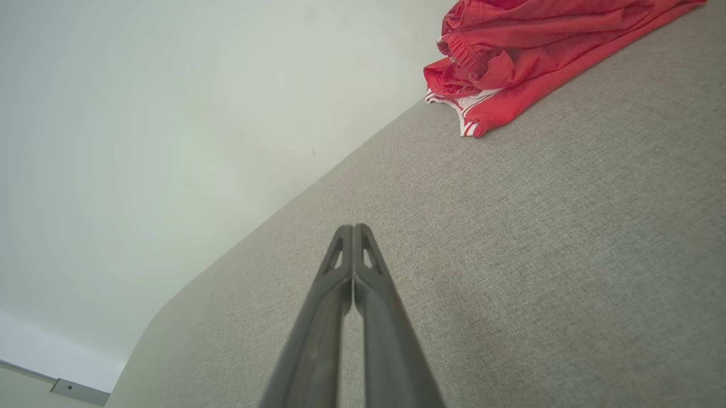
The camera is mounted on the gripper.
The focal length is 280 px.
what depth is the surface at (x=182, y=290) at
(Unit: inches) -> 22.2 in
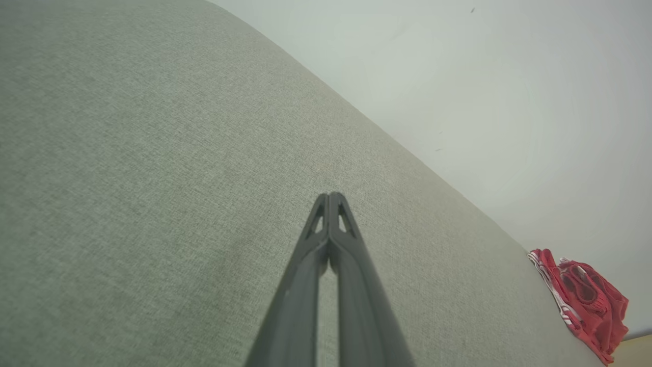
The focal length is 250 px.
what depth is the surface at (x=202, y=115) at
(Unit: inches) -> 8.3 in
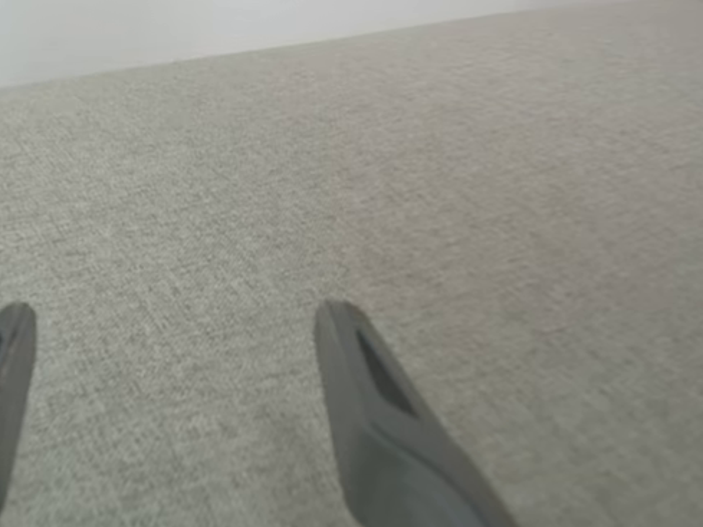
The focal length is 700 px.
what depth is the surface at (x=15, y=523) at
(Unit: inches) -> 3.7 in
